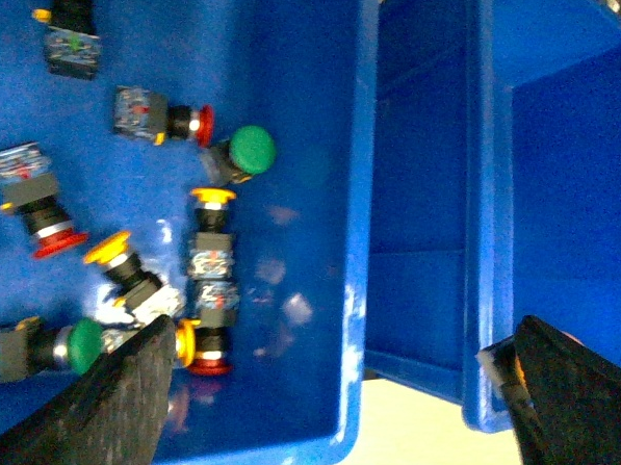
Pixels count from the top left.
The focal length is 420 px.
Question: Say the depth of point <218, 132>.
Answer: 38 centimetres.

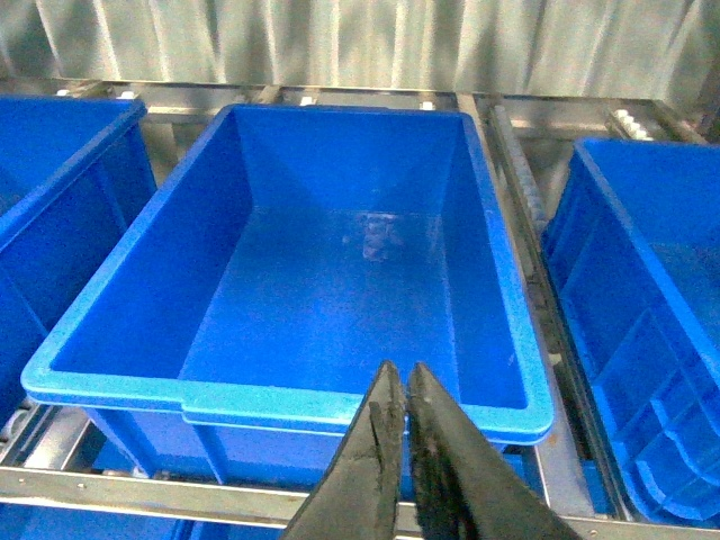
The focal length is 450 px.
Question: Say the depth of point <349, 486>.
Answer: 7 centimetres.

